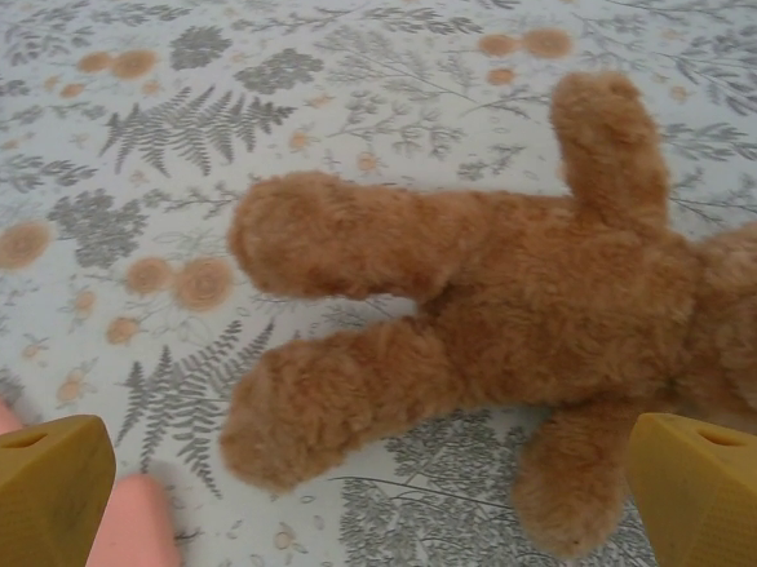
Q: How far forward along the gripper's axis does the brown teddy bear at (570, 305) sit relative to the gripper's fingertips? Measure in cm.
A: Approx. 11 centimeters.
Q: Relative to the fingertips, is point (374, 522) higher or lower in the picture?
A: In the picture, point (374, 522) appears lower than the fingertips.
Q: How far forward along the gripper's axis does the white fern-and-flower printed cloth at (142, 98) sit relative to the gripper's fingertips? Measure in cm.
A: Approx. 38 centimeters.
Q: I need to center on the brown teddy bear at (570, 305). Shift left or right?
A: Right, as far as I can tell.
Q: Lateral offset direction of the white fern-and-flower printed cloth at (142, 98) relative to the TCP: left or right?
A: From what I can see, left.
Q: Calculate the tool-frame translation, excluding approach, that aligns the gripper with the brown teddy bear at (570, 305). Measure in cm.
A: It's 9 centimeters to the right and 4 centimeters down.
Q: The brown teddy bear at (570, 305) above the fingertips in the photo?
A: Yes.
